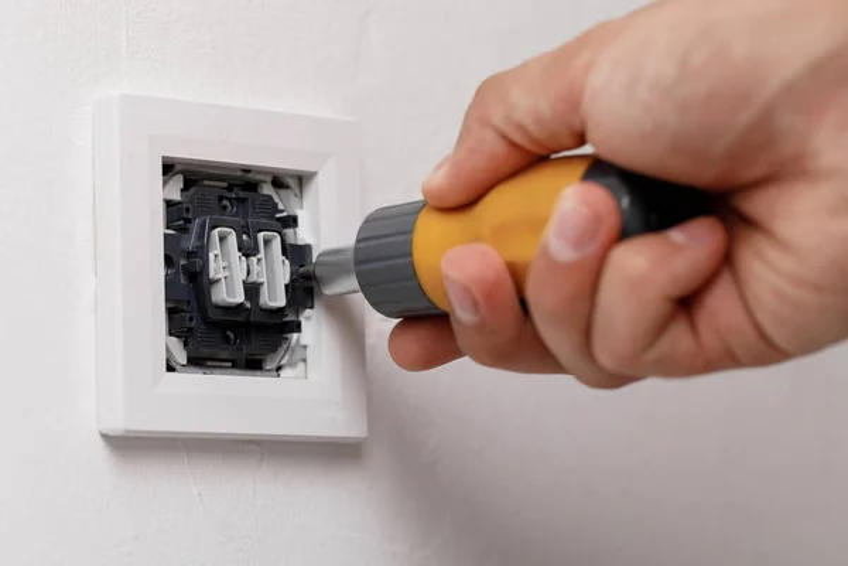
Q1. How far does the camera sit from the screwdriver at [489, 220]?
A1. 47.9 cm

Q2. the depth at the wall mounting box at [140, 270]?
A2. 52.8 cm

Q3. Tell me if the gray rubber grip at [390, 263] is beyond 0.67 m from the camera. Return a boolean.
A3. False

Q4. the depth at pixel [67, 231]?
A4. 52.8 cm

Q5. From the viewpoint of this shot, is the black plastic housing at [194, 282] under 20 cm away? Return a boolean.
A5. False

